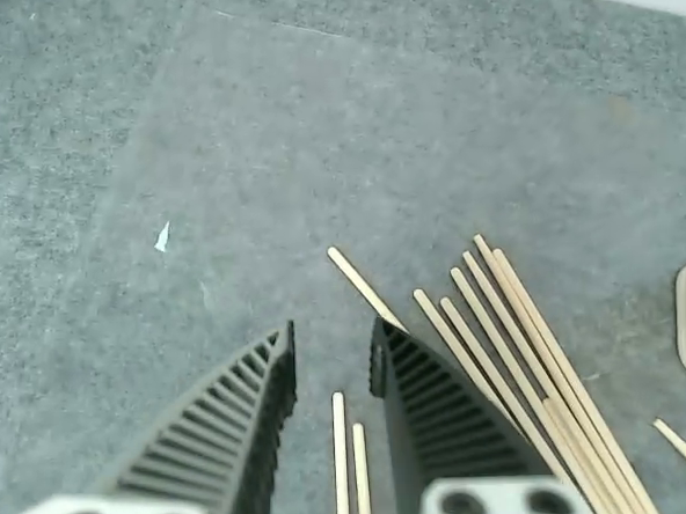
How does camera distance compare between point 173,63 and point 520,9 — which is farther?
point 520,9

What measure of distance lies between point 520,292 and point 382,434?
11.2 cm

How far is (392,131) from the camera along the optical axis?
0.334m

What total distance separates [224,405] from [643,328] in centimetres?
28.2

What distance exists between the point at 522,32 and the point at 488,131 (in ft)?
0.293

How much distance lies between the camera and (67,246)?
292mm

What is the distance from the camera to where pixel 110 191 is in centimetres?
30.6

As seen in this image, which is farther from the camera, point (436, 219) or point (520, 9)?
point (520, 9)

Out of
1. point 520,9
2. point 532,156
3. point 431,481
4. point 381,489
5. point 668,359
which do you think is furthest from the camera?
point 520,9

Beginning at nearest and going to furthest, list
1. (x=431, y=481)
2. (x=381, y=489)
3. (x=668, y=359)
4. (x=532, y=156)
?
(x=431, y=481) < (x=381, y=489) < (x=668, y=359) < (x=532, y=156)

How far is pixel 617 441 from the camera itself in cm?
27.9

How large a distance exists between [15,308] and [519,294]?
10.87 inches

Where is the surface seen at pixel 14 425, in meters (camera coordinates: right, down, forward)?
(-0.163, 0.084, 0.259)

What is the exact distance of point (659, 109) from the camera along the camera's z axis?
0.357 metres

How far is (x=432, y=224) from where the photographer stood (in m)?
0.314

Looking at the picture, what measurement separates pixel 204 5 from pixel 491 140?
0.706ft

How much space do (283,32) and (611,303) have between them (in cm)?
27.0

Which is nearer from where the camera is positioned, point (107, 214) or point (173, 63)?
point (107, 214)

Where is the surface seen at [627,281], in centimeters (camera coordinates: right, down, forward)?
(16.7, 1.5, 31.1)

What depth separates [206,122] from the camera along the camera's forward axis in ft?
1.070

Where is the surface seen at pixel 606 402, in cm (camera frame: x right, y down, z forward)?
(14.2, 7.8, 28.6)

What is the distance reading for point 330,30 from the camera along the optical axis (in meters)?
0.359

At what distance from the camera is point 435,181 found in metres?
0.324
